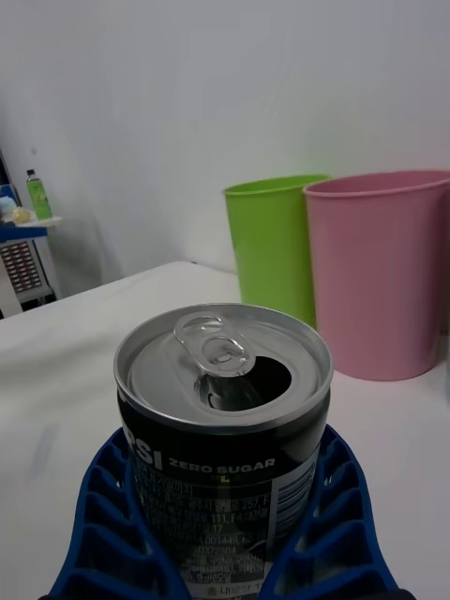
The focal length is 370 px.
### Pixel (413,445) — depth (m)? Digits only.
0.34

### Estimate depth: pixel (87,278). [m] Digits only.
2.01

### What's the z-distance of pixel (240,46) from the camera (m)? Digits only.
0.62

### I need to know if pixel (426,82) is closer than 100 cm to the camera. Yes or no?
Yes

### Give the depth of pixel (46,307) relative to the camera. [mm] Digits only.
863

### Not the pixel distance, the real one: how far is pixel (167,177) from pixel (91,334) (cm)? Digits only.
50

